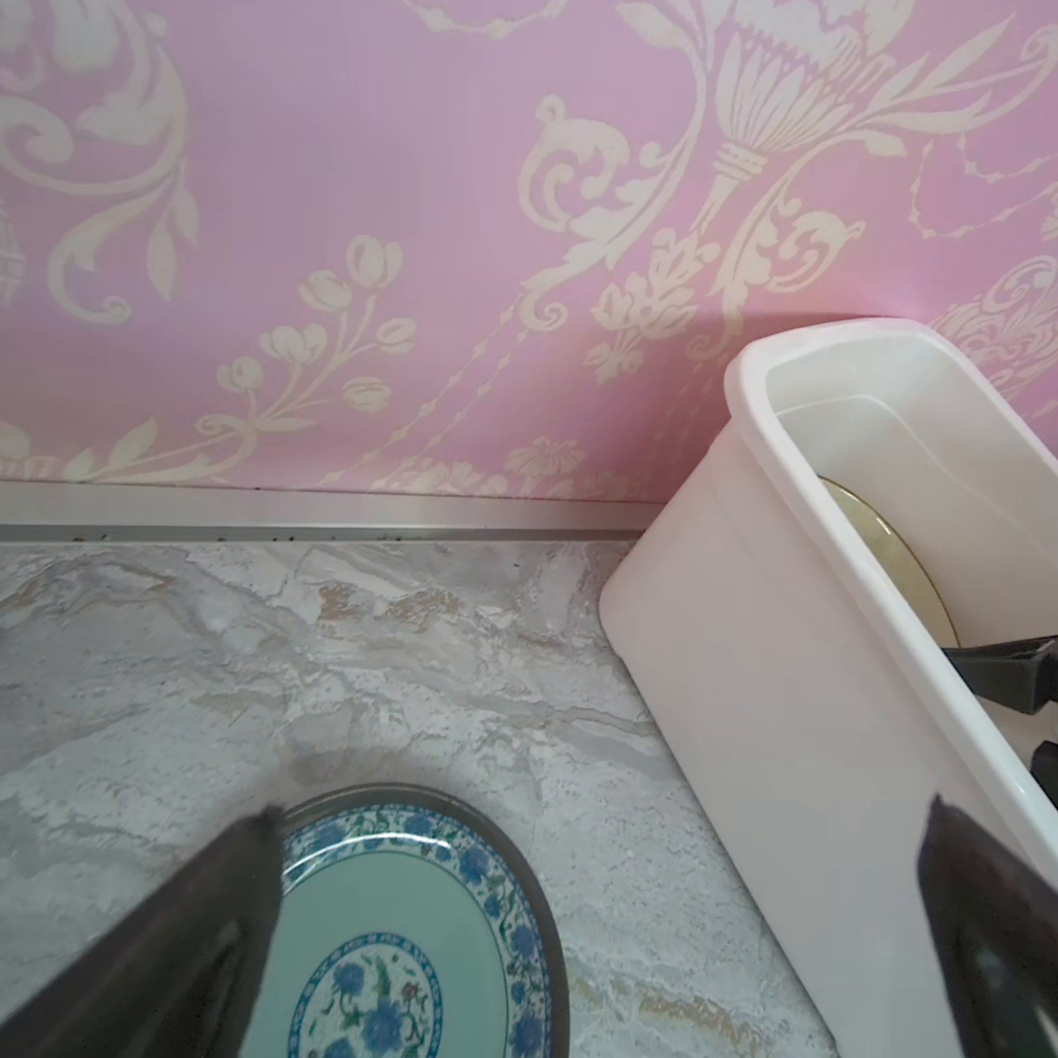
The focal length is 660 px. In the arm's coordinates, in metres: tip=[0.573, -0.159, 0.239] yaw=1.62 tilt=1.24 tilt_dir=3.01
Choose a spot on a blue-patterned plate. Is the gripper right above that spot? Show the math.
Blue-patterned plate: pixel (416, 953)
Spot straight below the gripper: (310, 1003)
Offset right in the picture ≈ 0.036 m
Offset up in the picture ≈ 0.016 m
Picture right, in the arm's axes = (cos(yaw), sin(yaw)) = (cos(1.62), sin(1.62)) = (-0.049, 0.999)
Picture up, in the arm's axes = (-sin(yaw), cos(yaw)) = (-0.999, -0.049)
Move = offset right × picture right + offset up × picture up = 0.036 × (-0.049, 0.999) + 0.016 × (-0.999, -0.049) = (-0.018, 0.035) m
Goal = tip + move = (0.573, -0.159) + (-0.018, 0.035) = (0.555, -0.124) m
Distance to move = √((-0.018)² + 0.035²) = 0.039 m
Lined up (within 0.02 m)? 0.039 ≥ 0.02, so no
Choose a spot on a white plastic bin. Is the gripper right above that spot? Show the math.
White plastic bin: pixel (820, 717)
Spot straight below the gripper: (310, 1003)
Offset right in the picture ≈ 0.161 m
Offset up in the picture ≈ 0.085 m
Picture right, in the arm's axes = (cos(yaw), sin(yaw)) = (cos(1.62), sin(1.62)) = (-0.049, 0.999)
Picture up, in the arm's axes = (-sin(yaw), cos(yaw)) = (-0.999, -0.049)
Move = offset right × picture right + offset up × picture up = 0.161 × (-0.049, 0.999) + 0.085 × (-0.999, -0.049) = (-0.093, 0.157) m
Goal = tip + move = (0.573, -0.159) + (-0.093, 0.157) = (0.480, -0.002) m
Distance to move = √((-0.093)² + 0.157²) = 0.182 m
Lined up (within 0.02 m)? 0.182 ≥ 0.02, so no
